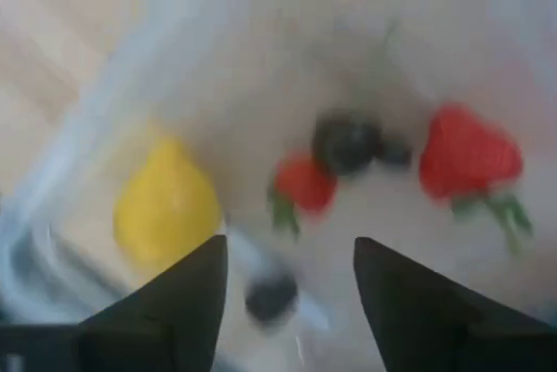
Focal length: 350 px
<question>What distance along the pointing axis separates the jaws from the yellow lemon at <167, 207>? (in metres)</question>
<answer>0.029 metres.</answer>
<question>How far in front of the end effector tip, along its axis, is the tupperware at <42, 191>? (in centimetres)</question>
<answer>7.5 centimetres.</answer>
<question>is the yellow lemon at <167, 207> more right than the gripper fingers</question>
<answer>No.</answer>
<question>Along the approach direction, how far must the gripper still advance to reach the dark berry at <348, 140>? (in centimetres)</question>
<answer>3.7 centimetres.</answer>
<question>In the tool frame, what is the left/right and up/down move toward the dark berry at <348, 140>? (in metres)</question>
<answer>Right: 0.022 metres, then up: 0.027 metres.</answer>
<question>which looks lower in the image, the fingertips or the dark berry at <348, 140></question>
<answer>The fingertips.</answer>
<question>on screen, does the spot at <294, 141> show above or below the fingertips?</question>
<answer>Above.</answer>
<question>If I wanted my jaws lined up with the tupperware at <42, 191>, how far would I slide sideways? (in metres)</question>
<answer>Left: 0.129 metres.</answer>
